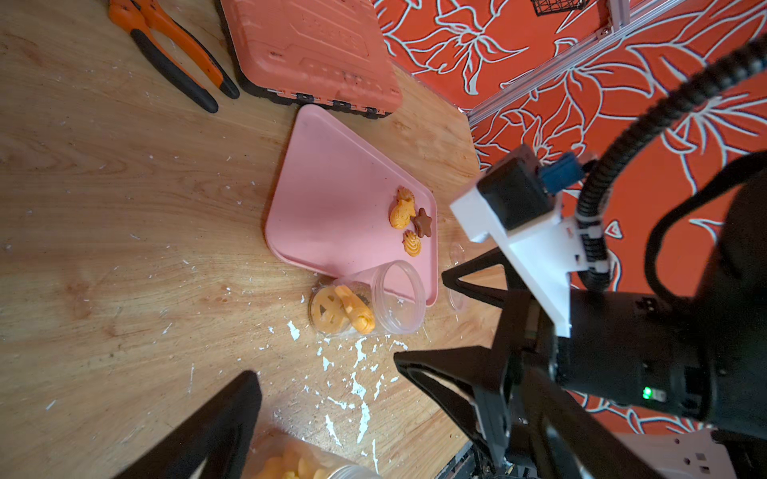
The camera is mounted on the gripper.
### In the left-right direction, how far is the orange case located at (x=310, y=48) from the fingers? Reply in plain English.
Seen from the wrist camera, the orange case is offset from the fingertips by 3.9 in to the left.

### Tell me if the pink tray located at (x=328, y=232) is further right than the fingers. (Y/N)
N

### Homework: in the wrist camera image, how far above or below the gripper axis is the orange case? Reply in plain English.
From the hand camera's perspective, the orange case is offset from the gripper centerline by 5.1 in up.

### Where along the depth axis is the orange case, counting from the camera? Reply in plain English.
The camera is separated from the orange case by 13.5 in.

### Please estimate how far the pink tray lies ahead of the gripper tips along its pointing axis. Reply in plain English.
The gripper's remaining advance to be level with the pink tray is 10.1 in.

